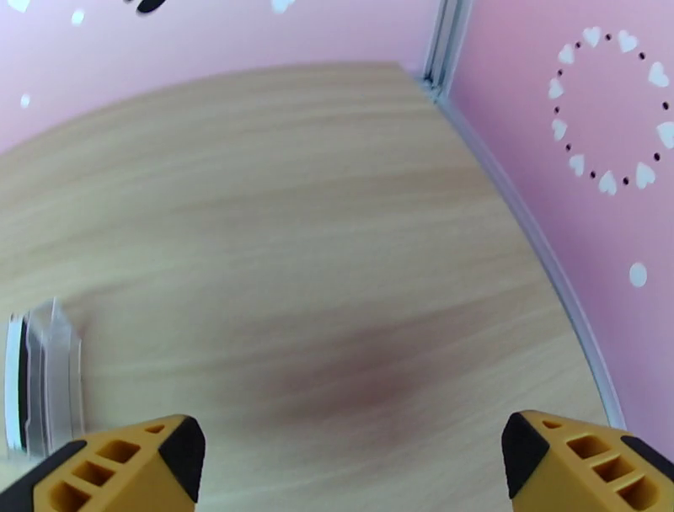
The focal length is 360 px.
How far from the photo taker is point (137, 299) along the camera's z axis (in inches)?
9.01

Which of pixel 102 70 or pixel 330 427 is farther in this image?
pixel 102 70

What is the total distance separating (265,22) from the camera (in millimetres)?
383

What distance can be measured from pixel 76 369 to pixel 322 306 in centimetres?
19.6

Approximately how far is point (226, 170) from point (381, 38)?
1.075 feet

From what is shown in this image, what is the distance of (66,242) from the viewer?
0.816 ft

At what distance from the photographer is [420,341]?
0.233 metres

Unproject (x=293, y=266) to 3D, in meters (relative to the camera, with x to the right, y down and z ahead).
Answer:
(-0.041, 0.002, 0.258)

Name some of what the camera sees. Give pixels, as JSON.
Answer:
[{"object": "tray", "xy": [42, 379]}]

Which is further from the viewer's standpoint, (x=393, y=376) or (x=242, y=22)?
(x=242, y=22)

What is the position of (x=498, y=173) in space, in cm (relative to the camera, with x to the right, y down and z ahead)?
(18.8, -11.4, 41.0)

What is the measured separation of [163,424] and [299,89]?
0.416m

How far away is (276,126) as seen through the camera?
35.3 centimetres

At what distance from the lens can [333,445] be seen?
19.0 centimetres

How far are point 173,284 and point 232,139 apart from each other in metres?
0.173

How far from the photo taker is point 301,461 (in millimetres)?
183

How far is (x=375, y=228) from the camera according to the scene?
0.932ft
